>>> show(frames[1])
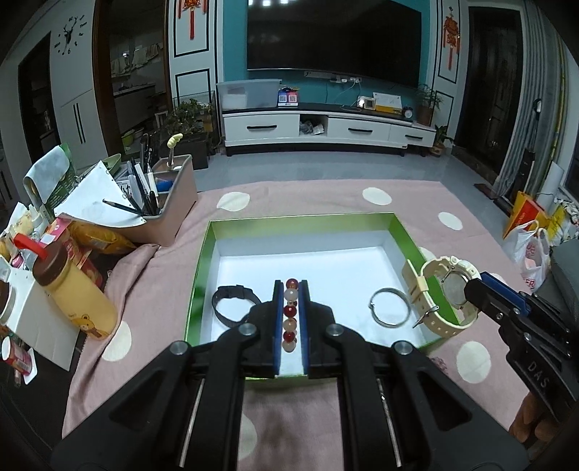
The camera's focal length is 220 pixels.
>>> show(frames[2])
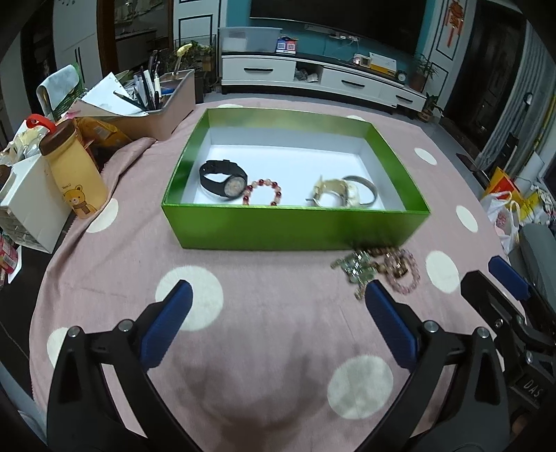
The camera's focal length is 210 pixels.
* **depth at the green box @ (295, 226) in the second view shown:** 0.6 feet
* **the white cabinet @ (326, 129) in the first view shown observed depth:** 5.6 feet
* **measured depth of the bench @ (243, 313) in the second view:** 0.6 feet
